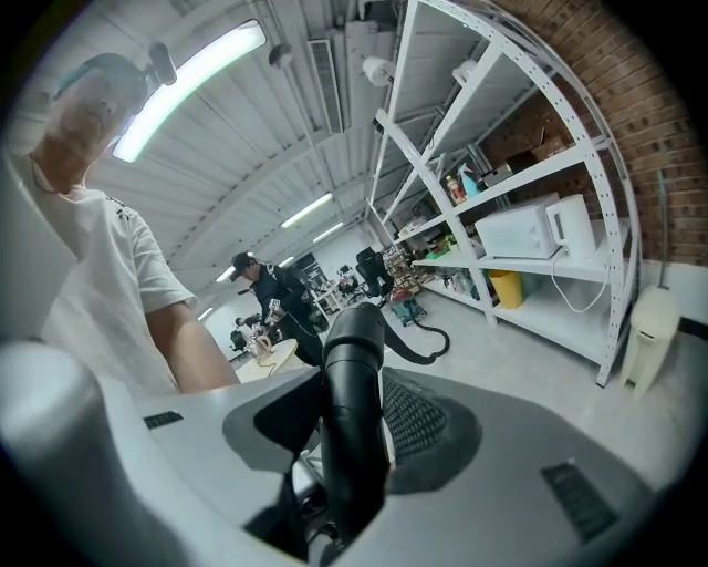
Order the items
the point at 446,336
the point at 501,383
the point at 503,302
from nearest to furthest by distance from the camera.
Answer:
the point at 501,383
the point at 503,302
the point at 446,336

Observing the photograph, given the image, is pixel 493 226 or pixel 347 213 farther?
pixel 347 213

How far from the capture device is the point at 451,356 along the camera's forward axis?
1274 mm

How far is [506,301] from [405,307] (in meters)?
1.23

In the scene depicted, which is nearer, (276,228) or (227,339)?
(276,228)

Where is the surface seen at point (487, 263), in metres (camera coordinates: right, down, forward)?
(0.895, -0.194, 0.976)

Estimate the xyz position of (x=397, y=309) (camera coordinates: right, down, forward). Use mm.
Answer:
(539, 246, 2187)

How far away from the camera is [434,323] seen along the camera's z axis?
6.084ft

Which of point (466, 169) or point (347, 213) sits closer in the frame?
point (466, 169)

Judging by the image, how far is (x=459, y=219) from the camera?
1.06m

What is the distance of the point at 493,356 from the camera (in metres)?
0.99

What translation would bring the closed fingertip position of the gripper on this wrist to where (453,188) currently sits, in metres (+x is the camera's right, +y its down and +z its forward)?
(0.666, -0.758, 0.850)

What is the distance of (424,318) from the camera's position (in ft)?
6.81

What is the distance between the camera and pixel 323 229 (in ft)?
17.74

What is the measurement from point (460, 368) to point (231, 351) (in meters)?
6.71

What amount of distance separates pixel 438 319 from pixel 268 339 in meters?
1.82

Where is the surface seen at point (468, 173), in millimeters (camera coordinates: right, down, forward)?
(678, -718, 785)

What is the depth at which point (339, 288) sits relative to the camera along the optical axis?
559.4 cm

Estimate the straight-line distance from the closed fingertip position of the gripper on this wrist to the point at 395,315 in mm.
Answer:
2648

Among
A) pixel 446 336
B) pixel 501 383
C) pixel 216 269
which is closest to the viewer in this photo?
pixel 501 383

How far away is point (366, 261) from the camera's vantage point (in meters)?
2.71

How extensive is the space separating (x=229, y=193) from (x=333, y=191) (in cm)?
244.5

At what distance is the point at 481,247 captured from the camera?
1114 mm

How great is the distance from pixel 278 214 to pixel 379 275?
2.68m

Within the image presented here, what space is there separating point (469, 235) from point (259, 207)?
3.40 metres

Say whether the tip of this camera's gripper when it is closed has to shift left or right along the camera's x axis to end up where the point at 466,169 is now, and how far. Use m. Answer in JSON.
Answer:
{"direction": "right", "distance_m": 0.672}

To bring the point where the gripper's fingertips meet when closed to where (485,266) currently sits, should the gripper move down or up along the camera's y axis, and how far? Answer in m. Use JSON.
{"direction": "up", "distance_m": 0.230}
